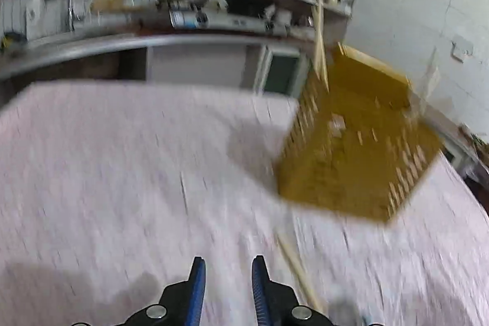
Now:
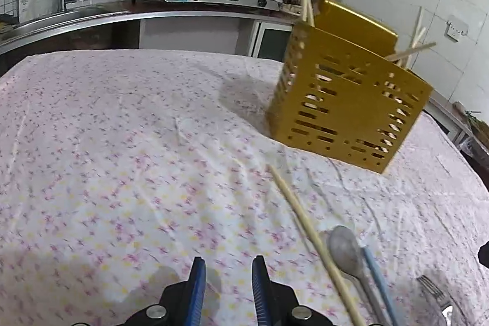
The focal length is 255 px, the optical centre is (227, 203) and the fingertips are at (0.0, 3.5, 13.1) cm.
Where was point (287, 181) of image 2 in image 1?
[293, 247]
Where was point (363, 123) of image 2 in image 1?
[371, 177]
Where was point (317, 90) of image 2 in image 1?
[327, 149]
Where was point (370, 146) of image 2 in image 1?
[377, 198]
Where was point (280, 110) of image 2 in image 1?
[289, 168]
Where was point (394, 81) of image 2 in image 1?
[405, 134]
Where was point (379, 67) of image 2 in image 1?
[390, 121]
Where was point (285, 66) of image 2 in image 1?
[296, 119]
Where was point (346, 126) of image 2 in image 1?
[354, 181]
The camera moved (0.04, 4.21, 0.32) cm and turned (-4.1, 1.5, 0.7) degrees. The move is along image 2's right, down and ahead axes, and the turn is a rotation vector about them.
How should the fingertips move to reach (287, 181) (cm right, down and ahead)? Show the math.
Match in image 1: (293, 247)
Lens distortion: small
With the camera's turn undone = (293, 247) rotated by (4.1, -1.5, -0.7) degrees = (286, 227)
Parallax in y = 227 - 181 = 46 px
Pixels from centre = 227 - 203 = 24 px
Depth = (focal length * move down - pixels from centre * move ahead) / parallax = (255 * 4.21 - 24 * 0.32) / 46 = (1073.55 - 7.68) / 46 = 1065.87 / 46 = 23.2 cm
Right of the camera = (x - centre x) * depth / focal length = (287 - 227) * 23.2 / 255 = 5.5 cm
Down from the camera = (y - centre y) * depth / focal length = (181 - 203) * 23.2 / 255 = -2.0 cm
From the fingertips = (right, down, depth) - fingertips = (5.5, -2.0, 23.2) - (0.0, 3.5, 13.1) = (5.5, -5.5, 10.1) cm
Between the fingers? no
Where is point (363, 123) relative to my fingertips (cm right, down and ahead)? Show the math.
Match in image 1: (371, 177)
Lens distortion: too large to triangulate
Depth by eye: about 23.1 cm
Right of the camera: about 14.2 cm
Down from the camera: about -8.3 cm
From the fingertips = (right, down, depth) - fingertips = (14.2, -8.3, 23.1) - (0.0, 3.5, 13.1) = (14.2, -11.8, 10.0) cm
Between the fingers? no
